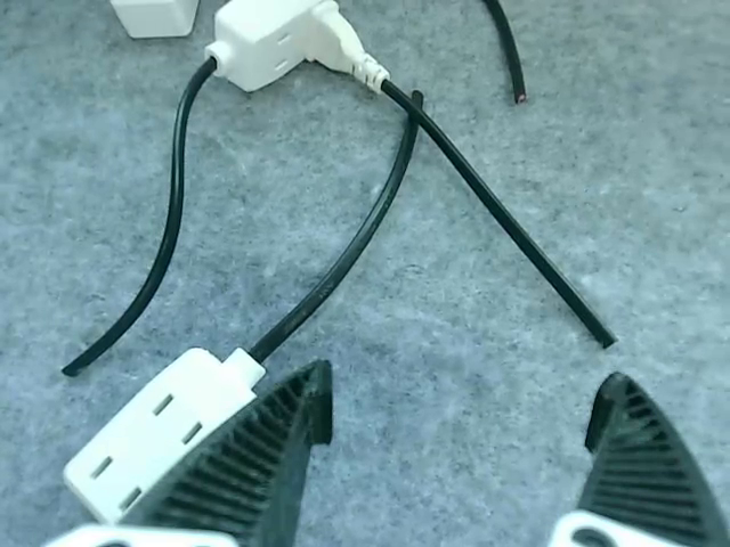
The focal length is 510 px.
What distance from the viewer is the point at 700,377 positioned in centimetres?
16.0

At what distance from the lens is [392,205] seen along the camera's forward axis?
191mm

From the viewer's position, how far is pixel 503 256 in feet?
0.59

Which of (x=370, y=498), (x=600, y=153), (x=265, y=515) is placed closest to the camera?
(x=265, y=515)

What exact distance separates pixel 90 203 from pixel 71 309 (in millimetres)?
44

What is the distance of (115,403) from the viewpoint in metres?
0.17

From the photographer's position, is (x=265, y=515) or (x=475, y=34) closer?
(x=265, y=515)

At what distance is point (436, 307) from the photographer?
174mm

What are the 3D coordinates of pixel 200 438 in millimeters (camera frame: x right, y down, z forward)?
(-49, 45, 142)

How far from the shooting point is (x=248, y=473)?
87 millimetres

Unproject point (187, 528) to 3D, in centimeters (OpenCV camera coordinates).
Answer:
(-2.8, 3.7, 7.6)

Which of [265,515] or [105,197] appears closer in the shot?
[265,515]

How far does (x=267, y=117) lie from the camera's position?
213 millimetres

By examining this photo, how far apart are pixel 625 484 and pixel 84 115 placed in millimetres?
235

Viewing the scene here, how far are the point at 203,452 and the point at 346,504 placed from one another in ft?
0.25

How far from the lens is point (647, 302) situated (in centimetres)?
17.1

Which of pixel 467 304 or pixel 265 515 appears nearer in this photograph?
pixel 265 515

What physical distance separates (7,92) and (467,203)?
20.8 centimetres

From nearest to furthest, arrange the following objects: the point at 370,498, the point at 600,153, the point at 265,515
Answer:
the point at 265,515
the point at 370,498
the point at 600,153

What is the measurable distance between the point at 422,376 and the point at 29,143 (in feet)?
0.62

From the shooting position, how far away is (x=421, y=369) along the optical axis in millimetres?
166

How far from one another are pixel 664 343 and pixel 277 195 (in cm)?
14.3

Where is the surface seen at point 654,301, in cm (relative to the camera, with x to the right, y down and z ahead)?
(9.1, 0.9, 17.1)
